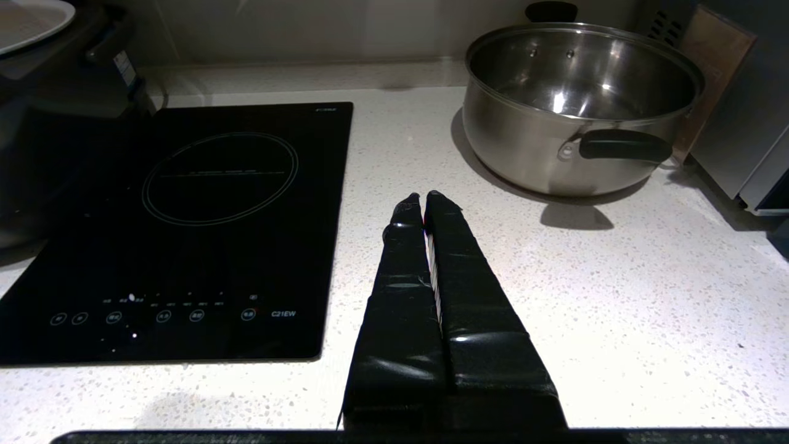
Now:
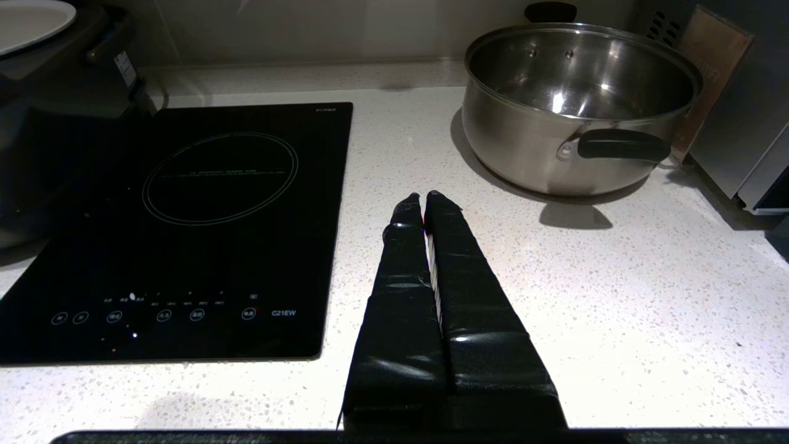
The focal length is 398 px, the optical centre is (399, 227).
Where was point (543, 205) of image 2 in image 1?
[544, 205]
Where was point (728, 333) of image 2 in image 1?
[729, 335]
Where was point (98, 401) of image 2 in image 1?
[97, 402]
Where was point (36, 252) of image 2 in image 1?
[35, 252]
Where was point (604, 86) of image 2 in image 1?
[605, 86]
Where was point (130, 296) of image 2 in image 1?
[130, 297]
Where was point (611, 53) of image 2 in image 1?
[613, 53]
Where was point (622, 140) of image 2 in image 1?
[623, 140]
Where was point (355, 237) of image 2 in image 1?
[355, 238]
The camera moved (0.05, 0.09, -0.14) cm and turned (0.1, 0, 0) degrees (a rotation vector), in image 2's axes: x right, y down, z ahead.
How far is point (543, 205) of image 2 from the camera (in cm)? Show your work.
In image 1: (544, 205)
Lens distortion: small
Corrected for the turn = (544, 205) rotated by (-0.1, 0, 0) degrees = (544, 206)
Disparity in x = 544 - 543 = 1 px, too small to triangulate
Depth ~ 44.9 cm
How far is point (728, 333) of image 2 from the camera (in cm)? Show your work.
In image 1: (729, 335)
Lens distortion: small
Corrected for the turn = (729, 335) rotated by (-0.1, 0, 0) degrees = (729, 336)
Disparity in y = 336 - 333 = 3 px, too small to triangulate
Depth ~ 33.5 cm
